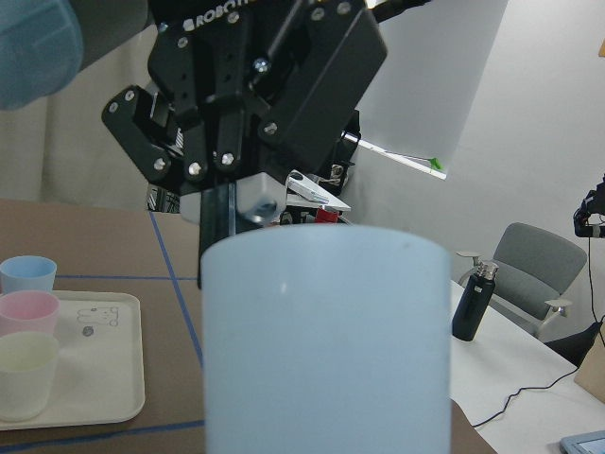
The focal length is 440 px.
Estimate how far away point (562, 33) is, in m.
2.57
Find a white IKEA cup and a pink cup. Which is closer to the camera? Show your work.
White IKEA cup: at (326, 330), depth ≈ 11.7 cm
Pink cup: at (25, 309), depth ≈ 62.1 cm
Depths: 11.7 < 62.1
Closer: white IKEA cup
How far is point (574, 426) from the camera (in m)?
0.97
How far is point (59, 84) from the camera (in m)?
0.27
